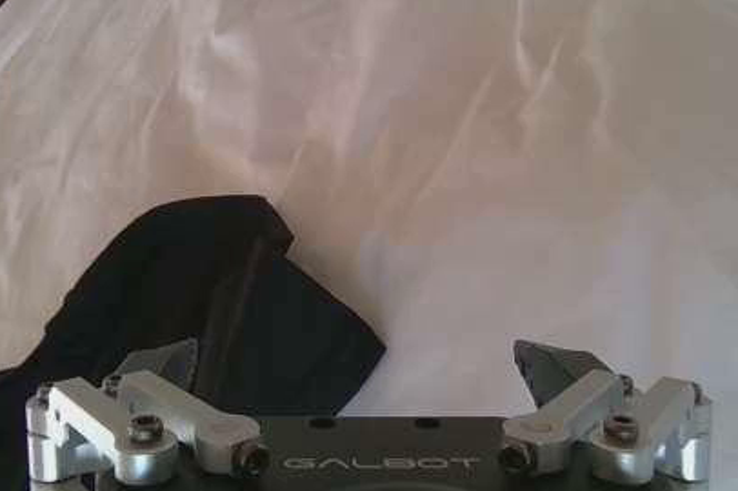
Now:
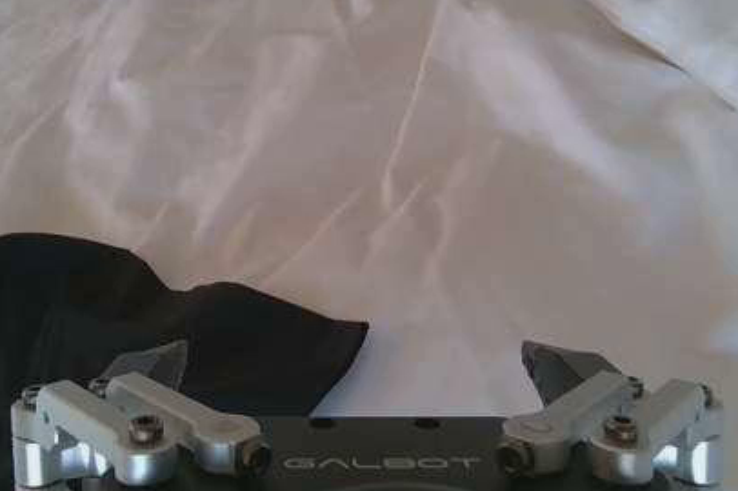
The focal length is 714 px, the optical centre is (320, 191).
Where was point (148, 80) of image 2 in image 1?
[245, 27]
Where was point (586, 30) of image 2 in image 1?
out of view
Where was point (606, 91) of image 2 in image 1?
out of view
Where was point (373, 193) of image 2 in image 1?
[508, 69]
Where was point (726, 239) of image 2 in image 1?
out of view
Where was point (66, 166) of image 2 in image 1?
[196, 135]
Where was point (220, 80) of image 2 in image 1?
[314, 3]
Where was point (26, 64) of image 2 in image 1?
[129, 49]
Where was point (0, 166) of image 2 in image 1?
[138, 153]
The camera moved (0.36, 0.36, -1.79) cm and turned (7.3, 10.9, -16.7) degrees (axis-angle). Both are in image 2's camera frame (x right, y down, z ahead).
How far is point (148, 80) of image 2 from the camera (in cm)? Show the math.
Same point in image 1: (245, 27)
Lens distortion: small
Without the rotation = (245, 27) rotated by (-7.3, -10.9, 16.7) degrees = (147, 81)
Disparity in x = 147 - 148 = -1 px, too small to triangulate
Depth ≈ 61.1 cm
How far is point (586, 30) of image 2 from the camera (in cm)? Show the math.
Same point in image 1: out of view, so can't triangulate
Depth ≈ 43.2 cm
